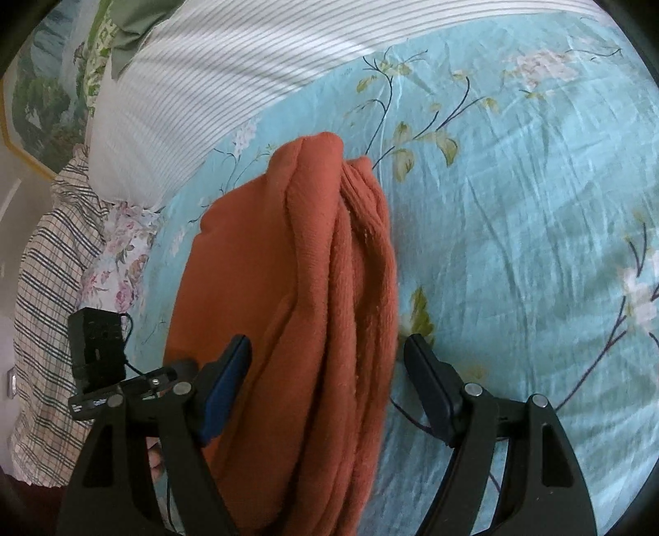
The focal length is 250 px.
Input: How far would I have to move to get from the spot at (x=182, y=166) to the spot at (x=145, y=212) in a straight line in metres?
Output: ~0.301 m.
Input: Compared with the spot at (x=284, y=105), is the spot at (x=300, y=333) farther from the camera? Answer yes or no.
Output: No.
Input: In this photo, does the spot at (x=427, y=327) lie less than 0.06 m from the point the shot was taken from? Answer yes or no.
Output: No.
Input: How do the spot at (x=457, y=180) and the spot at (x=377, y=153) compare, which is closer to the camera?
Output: The spot at (x=457, y=180).
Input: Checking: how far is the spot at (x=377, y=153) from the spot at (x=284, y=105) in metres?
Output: ~0.232 m.
